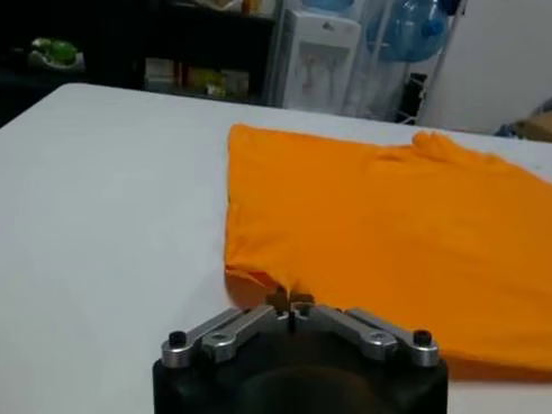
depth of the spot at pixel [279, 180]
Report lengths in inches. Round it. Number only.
18
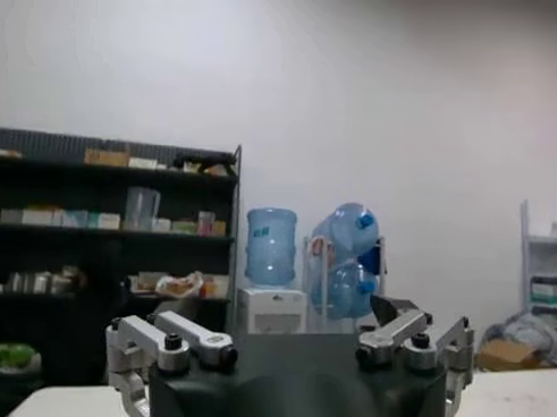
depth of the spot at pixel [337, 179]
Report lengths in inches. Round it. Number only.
93
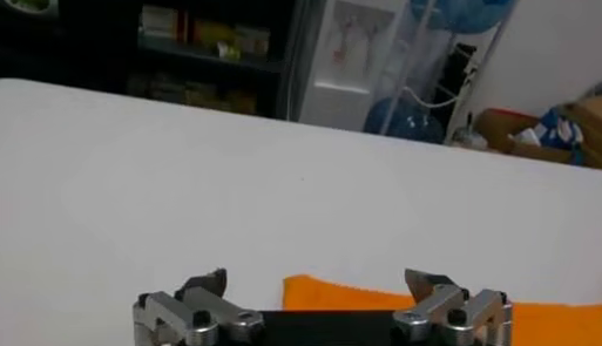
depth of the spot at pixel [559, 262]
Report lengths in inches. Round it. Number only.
15
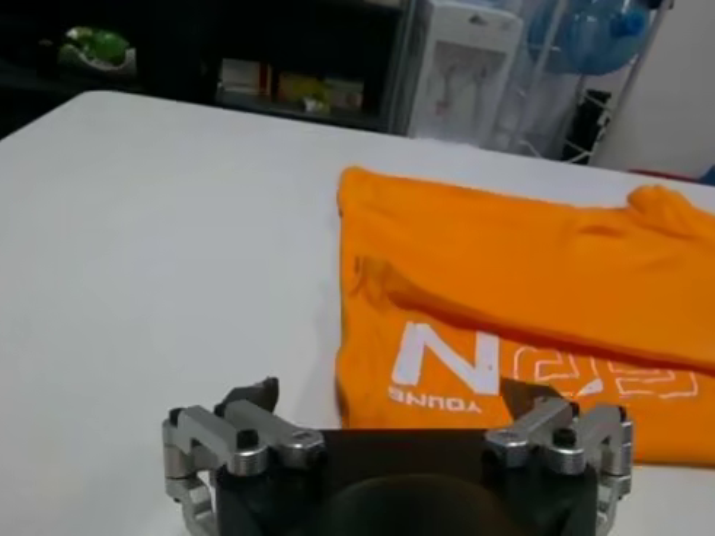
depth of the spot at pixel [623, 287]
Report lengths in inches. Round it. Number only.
15
